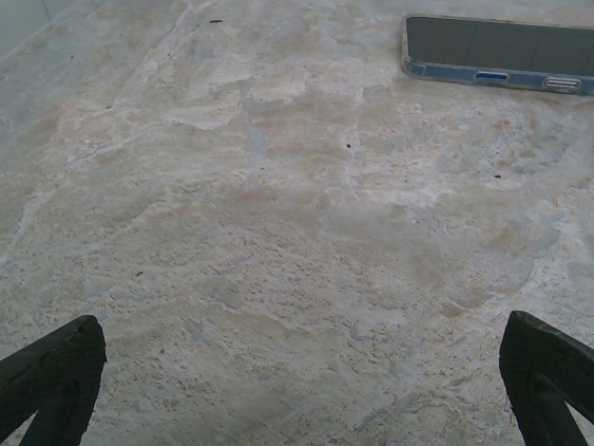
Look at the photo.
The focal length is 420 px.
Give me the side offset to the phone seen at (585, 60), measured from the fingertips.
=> 0.179 m to the right
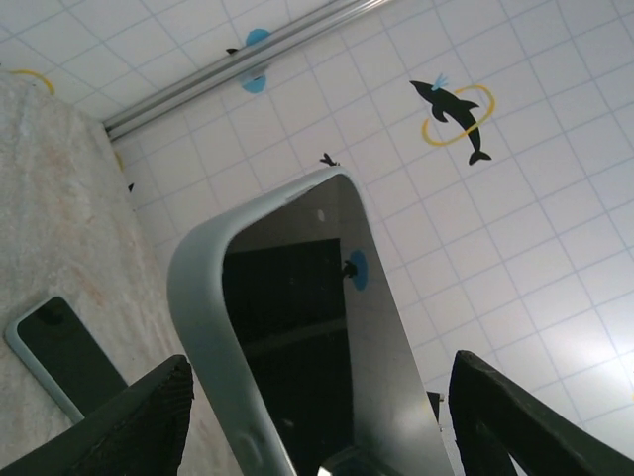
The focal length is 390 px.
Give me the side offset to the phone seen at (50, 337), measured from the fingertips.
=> 0.245 m to the left
